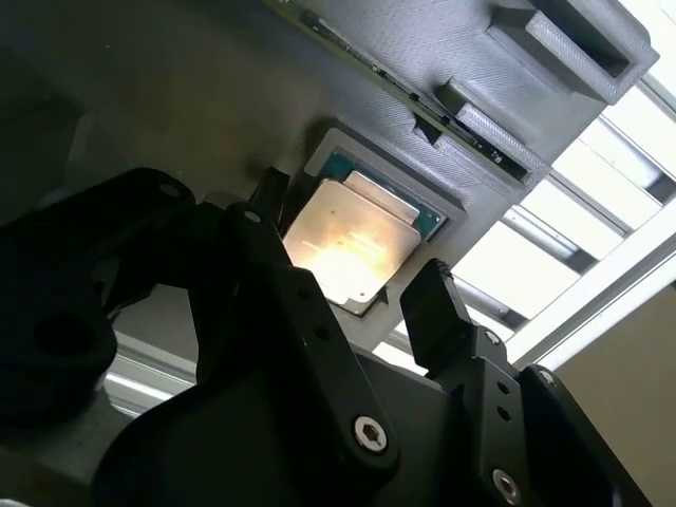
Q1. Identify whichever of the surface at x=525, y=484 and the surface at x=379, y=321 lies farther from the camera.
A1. the surface at x=379, y=321

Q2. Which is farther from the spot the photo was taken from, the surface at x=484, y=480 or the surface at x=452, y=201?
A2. the surface at x=452, y=201

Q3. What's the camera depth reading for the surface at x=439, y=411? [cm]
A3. 8.7 cm

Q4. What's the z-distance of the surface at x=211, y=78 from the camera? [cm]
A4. 13.2 cm

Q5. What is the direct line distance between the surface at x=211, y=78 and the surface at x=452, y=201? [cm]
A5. 9.0 cm

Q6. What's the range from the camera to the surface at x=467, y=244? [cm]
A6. 16.5 cm

